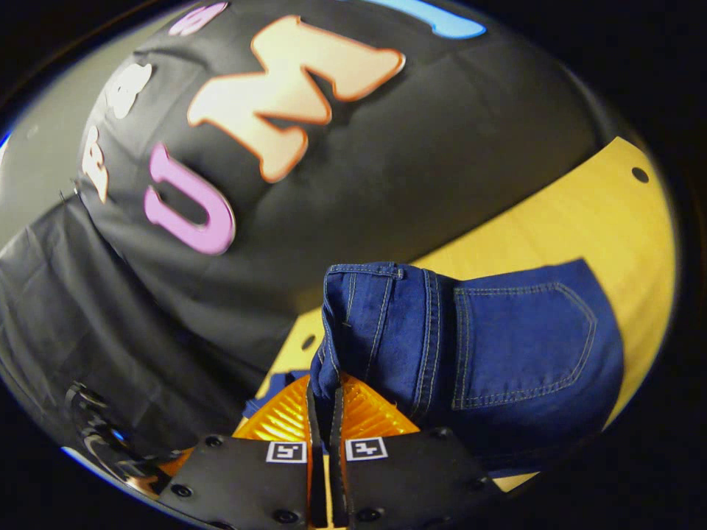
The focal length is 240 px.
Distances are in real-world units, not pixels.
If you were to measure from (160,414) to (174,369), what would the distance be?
186 mm

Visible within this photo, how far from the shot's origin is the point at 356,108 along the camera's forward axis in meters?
0.295

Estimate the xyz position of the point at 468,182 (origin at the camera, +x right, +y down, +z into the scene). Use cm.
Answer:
(20.0, -15.7, 35.0)

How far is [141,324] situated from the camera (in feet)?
1.500

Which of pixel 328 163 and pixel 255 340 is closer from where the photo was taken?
pixel 328 163

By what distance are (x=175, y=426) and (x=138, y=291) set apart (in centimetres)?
45.4

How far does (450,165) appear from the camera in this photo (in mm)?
336

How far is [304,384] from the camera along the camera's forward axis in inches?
4.37

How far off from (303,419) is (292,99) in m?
0.445

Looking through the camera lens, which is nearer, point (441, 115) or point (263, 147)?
point (441, 115)

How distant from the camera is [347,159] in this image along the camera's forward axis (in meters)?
0.362

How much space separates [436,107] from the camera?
0.887 feet

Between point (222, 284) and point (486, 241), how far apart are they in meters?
0.582

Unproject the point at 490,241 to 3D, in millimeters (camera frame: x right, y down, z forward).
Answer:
(212, -42, 319)

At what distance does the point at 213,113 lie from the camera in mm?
307

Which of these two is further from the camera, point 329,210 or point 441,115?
point 329,210

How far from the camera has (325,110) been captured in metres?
0.301
